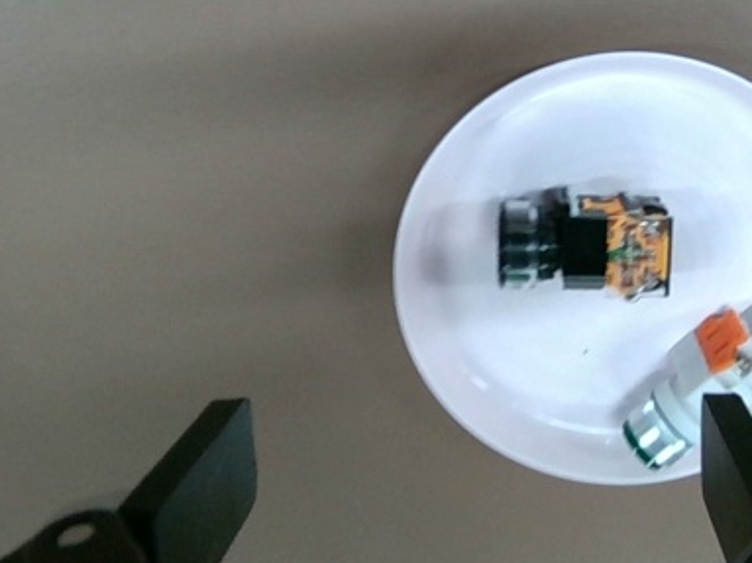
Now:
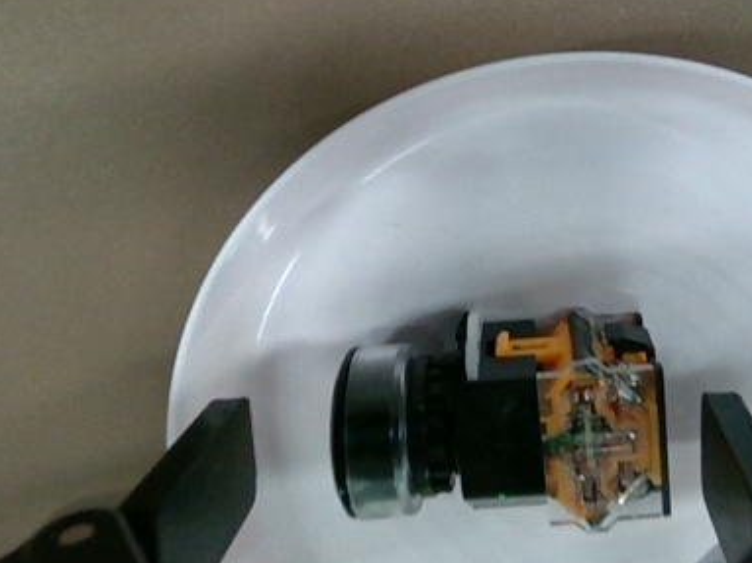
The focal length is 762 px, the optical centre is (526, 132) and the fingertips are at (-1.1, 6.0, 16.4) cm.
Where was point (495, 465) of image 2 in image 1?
[582, 263]
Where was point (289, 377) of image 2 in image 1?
[459, 218]
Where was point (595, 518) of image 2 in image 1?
[629, 296]
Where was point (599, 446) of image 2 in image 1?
[636, 257]
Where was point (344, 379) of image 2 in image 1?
[503, 215]
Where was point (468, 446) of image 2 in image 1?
[569, 251]
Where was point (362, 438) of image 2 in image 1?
[513, 246]
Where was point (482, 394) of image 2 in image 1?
[577, 225]
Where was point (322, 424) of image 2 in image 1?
[482, 241]
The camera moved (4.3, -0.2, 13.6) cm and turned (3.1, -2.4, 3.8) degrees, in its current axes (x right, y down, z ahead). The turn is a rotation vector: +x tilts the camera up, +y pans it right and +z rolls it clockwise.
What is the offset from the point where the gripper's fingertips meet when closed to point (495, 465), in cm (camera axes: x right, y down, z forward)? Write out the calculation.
In image 1: (582, 263)
Lens distortion: small
Without the rotation = (582, 263) rotated by (-3.1, 2.4, -3.8) degrees = (625, 301)
Disparity in y = 301 - 465 = -164 px
Pixels from centre = 301 - 132 = 169 px
Depth = (focal length * move down - pixels from centre * move ahead) / disparity = (762 * (-0.2) - 169 * 13.6) / (-164) = (-152.4 - 2298.4) / (-164) = -2450.8 / (-164) = 14.9 cm
Right of the camera = (x - centre x) * depth / focal length = (495 - 526) * 14.9 / 762 = -0.6 cm
Down from the camera = (y - centre y) * depth / focal length = (465 - 132) * 14.9 / 762 = 6.5 cm
From the fingertips = (right, down, depth) - fingertips = (-0.6, 6.5, 14.9) - (-1.1, 6.0, 16.4) = (0.5, 0.5, -1.5) cm
Between the fingers? yes
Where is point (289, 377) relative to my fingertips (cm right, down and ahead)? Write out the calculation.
In image 1: (459, 218)
Lens distortion: small
Without the rotation = (459, 218) rotated by (-3.1, 2.4, -3.8) degrees = (498, 263)
Disparity in x = 498 - 289 = 209 px
Pixels from centre = 498 - 526 = -28 px
Depth = (focal length * move right - pixels from centre * move ahead) / disparity = (762 * 4.3 - (-28) * 13.6) / 209 = (3276.6 - (-380.8)) / 209 = 3657.4 / 209 = 17.5 cm
Right of the camera = (x - centre x) * depth / focal length = (289 - 526) * 17.5 / 762 = -5.4 cm
Down from the camera = (y - centre y) * depth / focal length = (377 - 132) * 17.5 / 762 = 5.6 cm
From the fingertips = (right, down, depth) - fingertips = (-5.4, 5.6, 17.5) - (-1.1, 6.0, 16.4) = (-4.3, -0.4, 1.1) cm
Between the fingers? maybe
